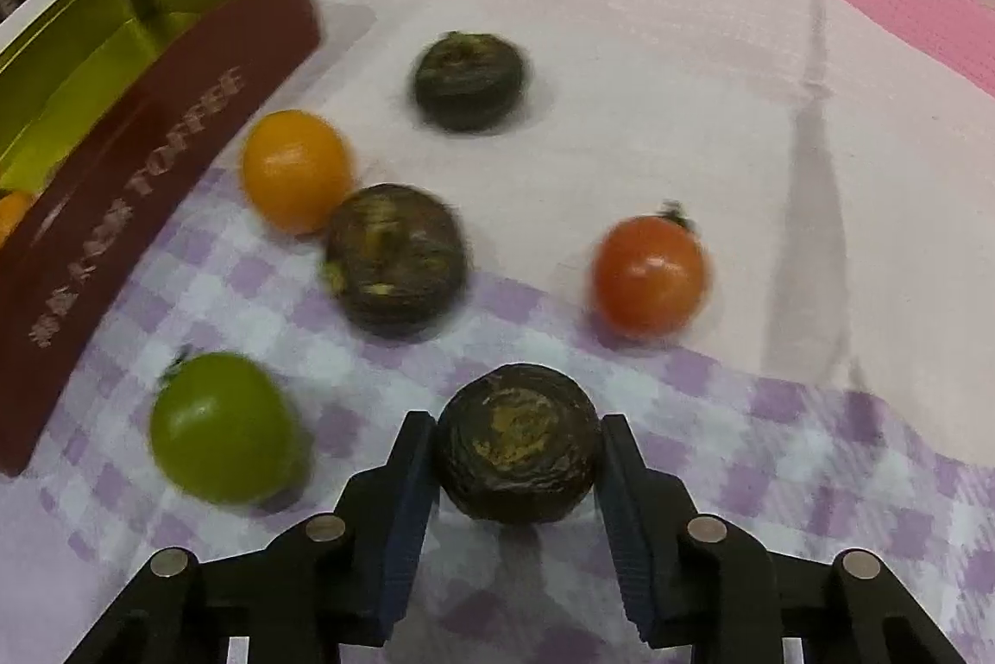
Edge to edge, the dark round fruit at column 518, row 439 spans 0.035 m.
